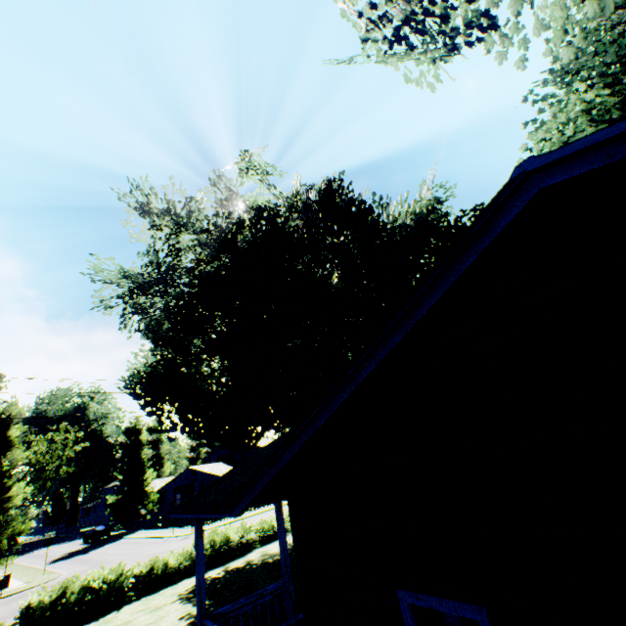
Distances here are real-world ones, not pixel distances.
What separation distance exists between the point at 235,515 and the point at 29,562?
155 ft

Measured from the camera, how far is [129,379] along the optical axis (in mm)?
21750

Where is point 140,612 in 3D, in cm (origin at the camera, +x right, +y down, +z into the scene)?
(-691, 1200, 1253)

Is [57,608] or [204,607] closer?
[204,607]

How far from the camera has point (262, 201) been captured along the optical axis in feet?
69.8

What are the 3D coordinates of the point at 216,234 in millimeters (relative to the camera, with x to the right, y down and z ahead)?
(-6084, -4972, 19766)

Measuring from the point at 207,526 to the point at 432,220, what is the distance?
3530 centimetres

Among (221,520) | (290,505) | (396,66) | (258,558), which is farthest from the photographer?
(221,520)

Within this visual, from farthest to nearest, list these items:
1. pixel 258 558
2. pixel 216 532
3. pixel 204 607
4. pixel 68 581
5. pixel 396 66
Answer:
pixel 216 532 > pixel 258 558 > pixel 68 581 > pixel 396 66 > pixel 204 607

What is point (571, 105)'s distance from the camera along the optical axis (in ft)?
33.3

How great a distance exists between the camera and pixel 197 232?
716 inches

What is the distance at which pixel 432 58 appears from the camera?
8.18 metres

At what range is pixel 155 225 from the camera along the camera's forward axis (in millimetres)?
18781

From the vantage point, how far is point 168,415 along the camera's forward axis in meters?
16.6

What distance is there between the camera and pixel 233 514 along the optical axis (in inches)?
226

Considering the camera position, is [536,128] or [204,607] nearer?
[204,607]

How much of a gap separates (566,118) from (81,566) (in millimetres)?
41293

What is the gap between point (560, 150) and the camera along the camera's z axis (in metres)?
2.21

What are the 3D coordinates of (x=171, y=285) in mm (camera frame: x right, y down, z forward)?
(-7218, -1424, 15984)

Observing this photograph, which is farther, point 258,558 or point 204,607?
point 258,558

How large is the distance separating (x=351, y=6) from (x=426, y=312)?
9113 mm

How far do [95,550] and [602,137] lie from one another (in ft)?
156

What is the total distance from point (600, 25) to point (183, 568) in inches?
1134
